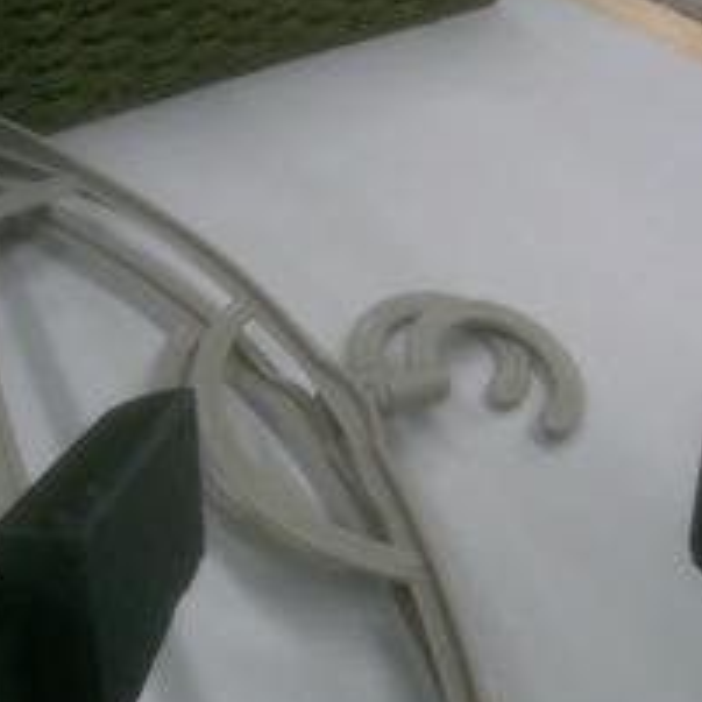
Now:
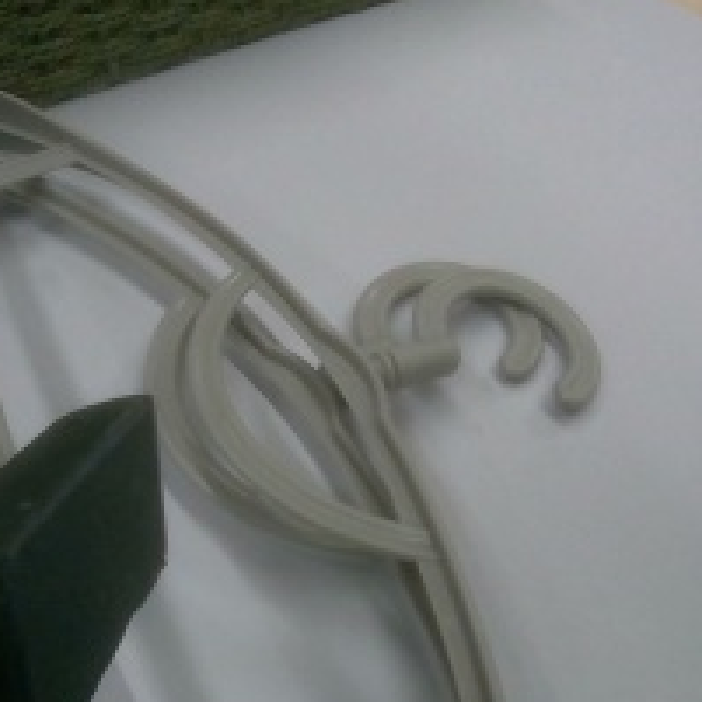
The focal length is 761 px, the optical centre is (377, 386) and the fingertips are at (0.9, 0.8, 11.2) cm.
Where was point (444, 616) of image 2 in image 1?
[435, 634]
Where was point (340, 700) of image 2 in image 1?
out of view
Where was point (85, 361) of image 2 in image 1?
[89, 385]
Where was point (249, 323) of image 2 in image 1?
[249, 350]
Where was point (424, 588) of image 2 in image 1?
[416, 608]
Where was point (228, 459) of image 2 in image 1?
[229, 482]
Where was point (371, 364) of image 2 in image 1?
[366, 392]
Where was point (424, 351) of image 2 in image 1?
[416, 379]
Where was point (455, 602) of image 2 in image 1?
[446, 621]
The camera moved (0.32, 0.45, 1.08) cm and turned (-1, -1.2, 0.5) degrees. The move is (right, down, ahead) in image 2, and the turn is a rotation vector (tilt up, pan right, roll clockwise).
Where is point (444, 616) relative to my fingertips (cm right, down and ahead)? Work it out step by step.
Same point in image 1: (435, 634)
Lens distortion: small
Corrected for the turn = (435, 634) rotated by (1, 1.2, -0.5) degrees = (453, 619)
Disparity in x = 453 - 444 = 9 px, too small to triangulate
Depth ≈ 18.7 cm
Right of the camera = (x - centre x) * depth / focal length = (444 - 377) * 18.7 / 761 = 1.6 cm
Down from the camera = (y - centre y) * depth / focal length = (616 - 386) * 18.7 / 761 = 5.7 cm
Offset = (right, down, depth) - fingertips = (1.6, 5.7, 18.7) - (0.9, 0.8, 11.2) = (0.7, 4.9, 7.5) cm
Would the fingertips close on that exact spot? no
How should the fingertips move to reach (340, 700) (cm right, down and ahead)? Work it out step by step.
Same point in image 1: out of view, so can't triangulate
Depth ≈ 18.1 cm
Right of the camera = (x - centre x) * depth / focal length = (340 - 377) * 18.1 / 761 = -0.9 cm
Down from the camera = (y - centre y) * depth / focal length = (700 - 386) * 18.1 / 761 = 7.5 cm
Offset = (right, down, depth) - fingertips = (-0.9, 7.5, 18.1) - (0.9, 0.8, 11.2) = (-1.8, 6.7, 6.9) cm
Would the fingertips close on that exact spot? no
